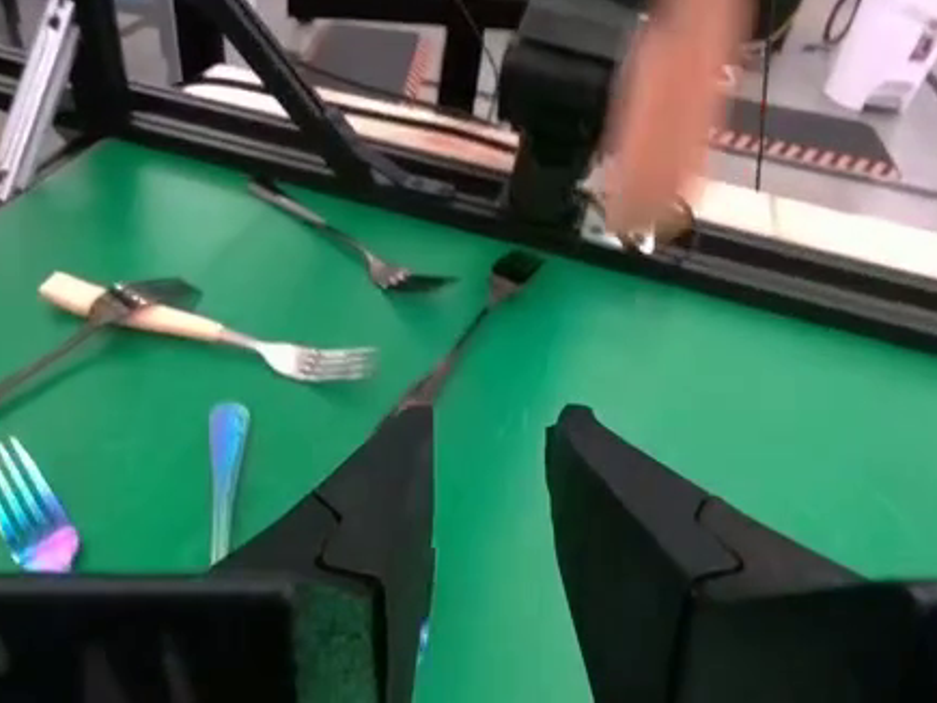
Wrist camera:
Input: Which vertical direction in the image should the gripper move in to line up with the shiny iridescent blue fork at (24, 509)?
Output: down
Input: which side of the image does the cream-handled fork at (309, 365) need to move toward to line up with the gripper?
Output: right
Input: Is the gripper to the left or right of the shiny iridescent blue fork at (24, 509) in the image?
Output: right
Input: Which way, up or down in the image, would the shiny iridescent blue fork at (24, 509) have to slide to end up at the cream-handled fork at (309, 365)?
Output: up
